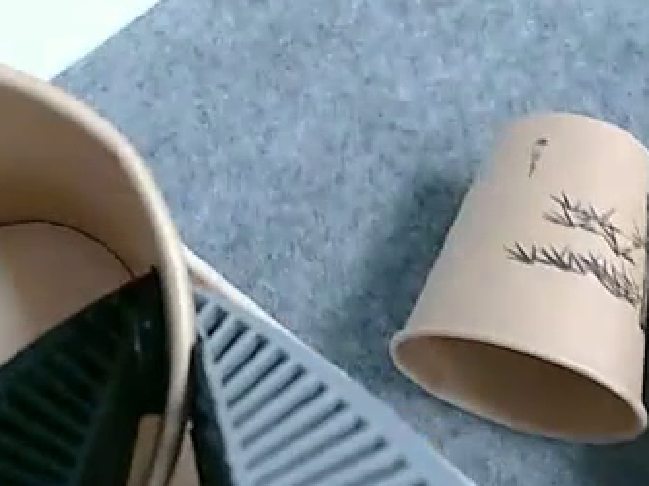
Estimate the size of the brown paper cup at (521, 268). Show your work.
Physical size ≈ 10.2 cm
Endpoints: (517, 428), (526, 117)
Size in the image = √((526 − 517)² + (428 − 117)²) = 311 px
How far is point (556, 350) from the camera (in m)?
0.234
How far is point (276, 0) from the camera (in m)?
0.399
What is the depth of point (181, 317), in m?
0.120
